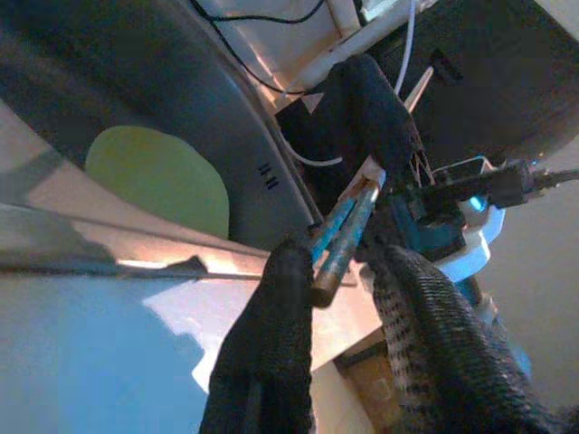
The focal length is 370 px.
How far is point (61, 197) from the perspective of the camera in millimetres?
130

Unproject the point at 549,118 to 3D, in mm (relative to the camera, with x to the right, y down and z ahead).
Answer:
(295, -112, 413)

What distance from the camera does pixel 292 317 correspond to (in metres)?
0.070

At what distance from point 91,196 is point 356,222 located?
103 millimetres

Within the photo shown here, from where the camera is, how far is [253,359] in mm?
63

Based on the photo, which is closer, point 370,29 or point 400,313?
point 400,313

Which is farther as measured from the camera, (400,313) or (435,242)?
(435,242)

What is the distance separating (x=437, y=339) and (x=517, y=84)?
0.472 metres

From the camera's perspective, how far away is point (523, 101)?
0.425m

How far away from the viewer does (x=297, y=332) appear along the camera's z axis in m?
0.068

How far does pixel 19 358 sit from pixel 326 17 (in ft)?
1.837

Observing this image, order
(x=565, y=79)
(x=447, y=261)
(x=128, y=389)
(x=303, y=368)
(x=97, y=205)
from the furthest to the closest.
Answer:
1. (x=565, y=79)
2. (x=447, y=261)
3. (x=97, y=205)
4. (x=128, y=389)
5. (x=303, y=368)

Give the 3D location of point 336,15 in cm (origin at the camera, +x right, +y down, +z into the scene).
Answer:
(6.6, -28.6, 51.7)

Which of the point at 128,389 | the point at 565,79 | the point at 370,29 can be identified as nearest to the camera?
the point at 128,389

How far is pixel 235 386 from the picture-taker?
6.2 centimetres

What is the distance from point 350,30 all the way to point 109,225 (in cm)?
49.7

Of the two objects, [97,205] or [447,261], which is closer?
[97,205]

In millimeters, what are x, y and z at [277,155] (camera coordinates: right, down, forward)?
(-19, -86, 510)

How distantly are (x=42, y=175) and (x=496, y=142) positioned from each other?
0.457 meters

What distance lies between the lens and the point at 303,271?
0.085 metres

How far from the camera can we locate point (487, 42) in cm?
44.4

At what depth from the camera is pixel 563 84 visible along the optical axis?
1.341ft
